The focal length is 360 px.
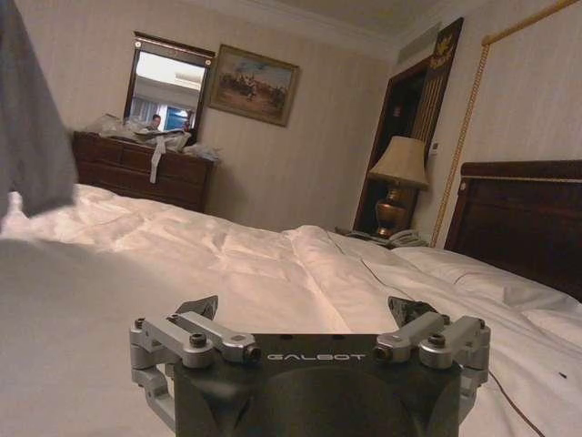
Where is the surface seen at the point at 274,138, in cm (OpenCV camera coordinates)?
(-13.3, -86.3, 373.3)

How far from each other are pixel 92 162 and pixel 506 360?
3281 millimetres

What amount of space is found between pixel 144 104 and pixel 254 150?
3.794 ft

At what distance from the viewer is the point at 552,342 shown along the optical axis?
65.9 cm

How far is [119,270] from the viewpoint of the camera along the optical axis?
2.450ft

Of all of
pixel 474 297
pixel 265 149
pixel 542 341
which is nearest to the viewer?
pixel 542 341

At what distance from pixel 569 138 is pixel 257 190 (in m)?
2.728

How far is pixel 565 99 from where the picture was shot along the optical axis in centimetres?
160.5

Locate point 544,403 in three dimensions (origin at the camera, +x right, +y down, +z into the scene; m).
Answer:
(0.336, 0.239, 0.461)

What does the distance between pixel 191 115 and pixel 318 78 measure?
1364mm

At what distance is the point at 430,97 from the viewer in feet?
9.169

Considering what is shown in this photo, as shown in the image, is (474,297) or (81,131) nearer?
(474,297)

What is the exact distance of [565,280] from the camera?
4.554 feet

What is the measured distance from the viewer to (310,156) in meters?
3.817

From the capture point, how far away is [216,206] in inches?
147.70

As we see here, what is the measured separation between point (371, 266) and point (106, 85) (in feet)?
11.156

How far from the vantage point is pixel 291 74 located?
365.0cm

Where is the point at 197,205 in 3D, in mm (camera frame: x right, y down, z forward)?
(-805, -144, 3219)

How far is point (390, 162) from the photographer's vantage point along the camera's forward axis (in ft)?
8.175

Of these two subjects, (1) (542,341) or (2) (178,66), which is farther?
(2) (178,66)

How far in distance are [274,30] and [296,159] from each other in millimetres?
1311

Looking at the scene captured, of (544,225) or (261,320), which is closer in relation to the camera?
(261,320)

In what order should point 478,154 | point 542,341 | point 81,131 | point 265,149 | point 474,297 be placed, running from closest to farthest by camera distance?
point 542,341 → point 474,297 → point 478,154 → point 81,131 → point 265,149
